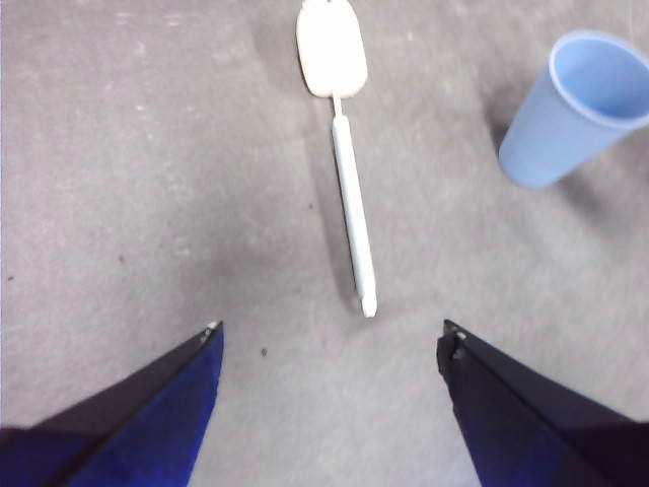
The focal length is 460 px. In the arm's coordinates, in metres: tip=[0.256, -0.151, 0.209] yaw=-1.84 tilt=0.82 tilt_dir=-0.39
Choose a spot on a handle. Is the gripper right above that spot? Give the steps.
Handle: at (348, 175)
Going straight down, the gripper lands at: (296, 414)
Error right in the picture ≈ 0.035 m
Error up in the picture ≈ 0.176 m
Picture right, in the arm's axes = (cos(yaw), sin(yaw)) = (cos(-1.84), sin(-1.84)) = (-0.266, -0.964)
Picture up, in the arm's axes = (-sin(yaw), cos(yaw)) = (0.964, -0.266)
Move = error right * picture right + error up * picture up = 0.035 * (-0.266, -0.964) + 0.176 * (0.964, -0.266) = (0.160, -0.081) m
New position = tip + move = (0.256, -0.151) + (0.160, -0.081) = (0.416, -0.232) m
Distance to move = sqrt(0.160^2 + (-0.081)^2) = 0.179 m
Lined up (within 0.02 m)? 0.179 >= 0.02, so no
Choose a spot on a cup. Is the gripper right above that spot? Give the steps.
Cup: at (569, 126)
Going straight down, the gripper lands at: (296, 414)
Error right in the picture ≈ 0.183 m
Error up in the picture ≈ 0.183 m
Picture right, in the arm's axes = (cos(yaw), sin(yaw)) = (cos(-1.84), sin(-1.84)) = (-0.266, -0.964)
Picture up, in the arm's axes = (-sin(yaw), cos(yaw)) = (0.964, -0.266)
Move = error right * picture right + error up * picture up = 0.183 * (-0.266, -0.964) + 0.183 * (0.964, -0.266) = (0.128, -0.225) m
New position = tip + move = (0.256, -0.151) + (0.128, -0.225) = (0.384, -0.376) m
Distance to move = sqrt(0.128^2 + (-0.225)^2) = 0.259 m
Lined up (within 0.02 m)? 0.259 >= 0.02, so no
